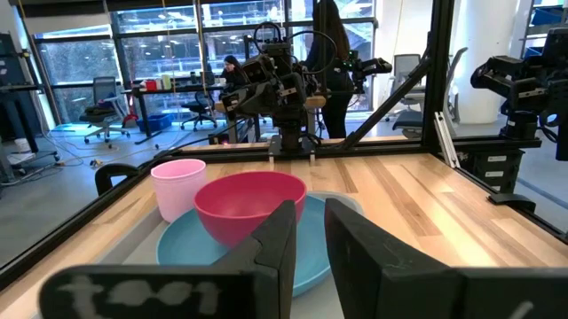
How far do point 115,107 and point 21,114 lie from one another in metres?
1.128

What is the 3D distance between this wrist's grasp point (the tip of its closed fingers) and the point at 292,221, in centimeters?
2.3

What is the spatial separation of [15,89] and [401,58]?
5159 mm

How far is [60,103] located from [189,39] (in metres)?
2.432

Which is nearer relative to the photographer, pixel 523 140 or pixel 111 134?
pixel 523 140

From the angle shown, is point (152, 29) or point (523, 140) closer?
point (523, 140)

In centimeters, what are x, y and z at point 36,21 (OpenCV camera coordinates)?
(-384.3, -217.1, 439.3)

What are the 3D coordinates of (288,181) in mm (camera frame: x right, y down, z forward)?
(4, 29, 438)

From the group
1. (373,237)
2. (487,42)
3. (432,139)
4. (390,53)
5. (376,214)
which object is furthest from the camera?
(390,53)

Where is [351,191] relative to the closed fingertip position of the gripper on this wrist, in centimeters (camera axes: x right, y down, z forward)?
(11.9, 4.0, 46.6)

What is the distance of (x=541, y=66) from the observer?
76.1 centimetres

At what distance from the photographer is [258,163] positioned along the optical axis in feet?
2.526

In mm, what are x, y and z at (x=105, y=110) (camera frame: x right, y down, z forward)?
(-2766, -796, 4360)

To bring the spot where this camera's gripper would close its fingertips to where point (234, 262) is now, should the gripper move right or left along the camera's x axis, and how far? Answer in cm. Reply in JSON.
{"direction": "left", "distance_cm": 2.1}

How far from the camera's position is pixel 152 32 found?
4432 millimetres

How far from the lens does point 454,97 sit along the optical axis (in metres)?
4.262

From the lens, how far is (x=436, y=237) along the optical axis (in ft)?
1.365

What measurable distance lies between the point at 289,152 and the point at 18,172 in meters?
3.961

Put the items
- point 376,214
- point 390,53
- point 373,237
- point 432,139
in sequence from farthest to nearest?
point 390,53 > point 432,139 > point 376,214 > point 373,237

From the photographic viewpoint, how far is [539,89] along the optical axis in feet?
2.508

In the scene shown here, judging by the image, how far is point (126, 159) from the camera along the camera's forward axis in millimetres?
3573

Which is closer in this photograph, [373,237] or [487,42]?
[373,237]

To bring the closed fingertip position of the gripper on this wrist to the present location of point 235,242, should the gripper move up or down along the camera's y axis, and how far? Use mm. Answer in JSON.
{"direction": "down", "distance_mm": 75}

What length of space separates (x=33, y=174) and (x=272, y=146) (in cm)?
380.6

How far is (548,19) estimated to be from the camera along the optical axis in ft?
12.936

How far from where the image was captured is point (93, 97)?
4.655m

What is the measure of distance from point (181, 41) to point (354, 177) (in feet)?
15.263
